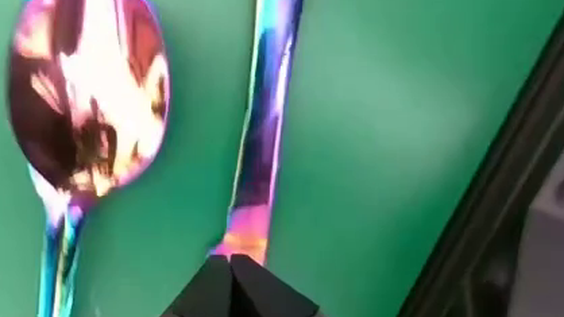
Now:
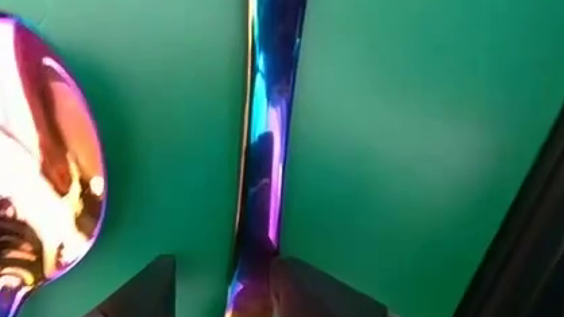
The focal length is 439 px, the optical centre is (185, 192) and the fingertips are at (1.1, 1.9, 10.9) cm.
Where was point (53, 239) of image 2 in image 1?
[128, 138]
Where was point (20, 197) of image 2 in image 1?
[106, 98]
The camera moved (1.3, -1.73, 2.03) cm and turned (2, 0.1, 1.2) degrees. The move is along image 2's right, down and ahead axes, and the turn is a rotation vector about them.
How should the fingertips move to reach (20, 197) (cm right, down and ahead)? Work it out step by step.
Same point in image 1: (106, 98)
Lens distortion: small
Without the rotation = (106, 98) rotated by (-2, -0.1, -1.2) degrees = (104, 116)
Parallax in x = 104 − 20 = 84 px
Pixels from centre = 104 − 185 = -81 px
Depth = (focal length × move right − pixels from centre × move ahead) ÷ parallax = (439 × 1.3 − (-81) × 2.03) ÷ 84 = (570.7 − (-164.43)) ÷ 84 = 735.13 ÷ 84 = 8.8 cm
Right of the camera = (x − centre x) × depth ÷ focal length = (20 − 185) × 8.8 ÷ 439 = -3.3 cm
Down from the camera = (y − centre y) × depth ÷ focal length = (197 − 192) × 8.8 ÷ 439 = 0.1 cm
Offset = (right, down, depth) − fingertips = (-3.3, 0.1, 8.8) − (1.1, 1.9, 10.9) = (-4.4, -1.8, -2.1) cm
Between the fingers? no
